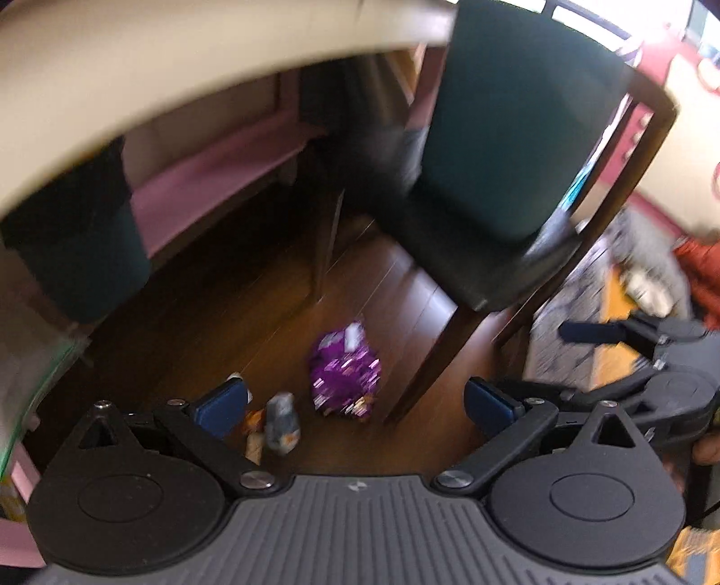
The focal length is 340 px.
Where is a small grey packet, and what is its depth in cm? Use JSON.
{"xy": [281, 421], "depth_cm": 62.4}
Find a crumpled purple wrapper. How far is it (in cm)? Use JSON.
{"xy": [344, 369], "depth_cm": 68.1}
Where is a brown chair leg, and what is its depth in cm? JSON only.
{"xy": [432, 360], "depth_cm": 49.8}
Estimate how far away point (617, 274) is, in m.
0.474
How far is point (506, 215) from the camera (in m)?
0.375
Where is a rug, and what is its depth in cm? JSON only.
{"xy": [556, 358], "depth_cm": 48.7}
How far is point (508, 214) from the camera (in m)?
0.372
